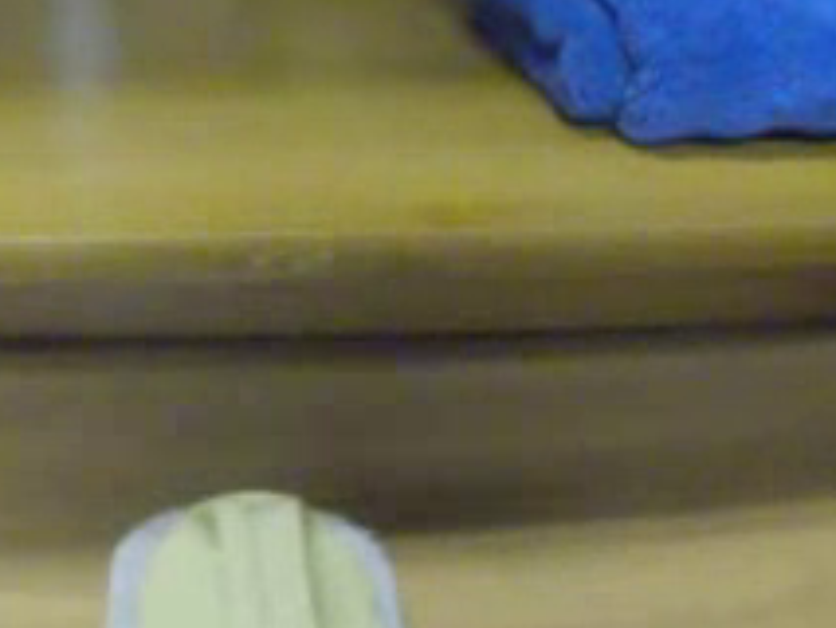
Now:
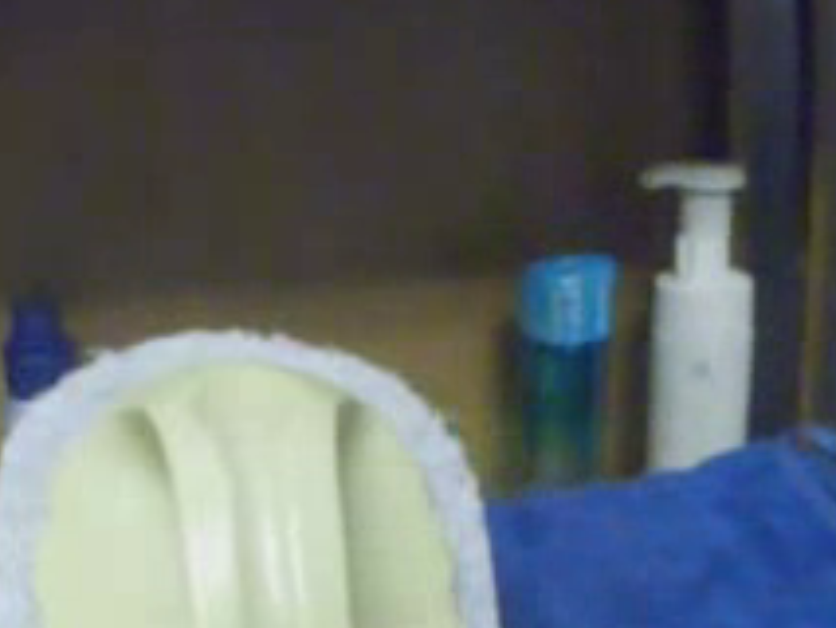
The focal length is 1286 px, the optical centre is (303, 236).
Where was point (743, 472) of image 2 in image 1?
out of view
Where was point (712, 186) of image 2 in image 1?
out of view
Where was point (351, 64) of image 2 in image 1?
out of view
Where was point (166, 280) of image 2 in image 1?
out of view
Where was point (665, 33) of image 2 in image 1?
out of view
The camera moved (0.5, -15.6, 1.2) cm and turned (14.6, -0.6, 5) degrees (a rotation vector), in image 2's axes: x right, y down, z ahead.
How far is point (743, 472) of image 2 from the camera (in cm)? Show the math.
In image 1: out of view, so can't triangulate
Estimated depth ≈ 46.7 cm
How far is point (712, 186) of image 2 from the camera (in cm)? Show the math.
In image 1: out of view, so can't triangulate
Estimated depth ≈ 51.8 cm
